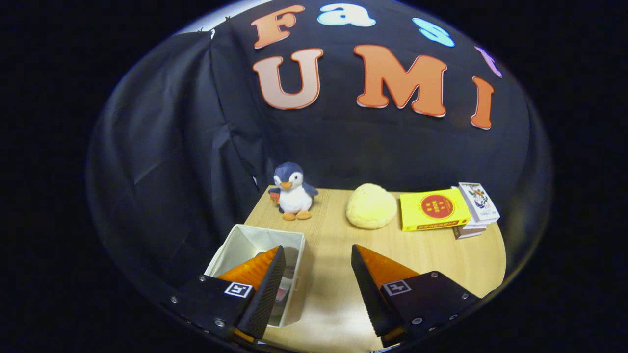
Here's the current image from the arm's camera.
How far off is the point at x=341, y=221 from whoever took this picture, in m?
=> About 0.56 metres
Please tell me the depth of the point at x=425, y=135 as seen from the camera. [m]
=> About 0.52 metres
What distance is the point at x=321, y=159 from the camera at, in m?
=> About 0.78 metres
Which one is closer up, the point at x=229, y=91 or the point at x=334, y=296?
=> The point at x=334, y=296
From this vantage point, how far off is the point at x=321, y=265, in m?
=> About 0.42 metres
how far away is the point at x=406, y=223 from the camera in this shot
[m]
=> About 0.47 metres
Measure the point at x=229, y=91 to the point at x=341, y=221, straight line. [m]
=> About 0.93 metres
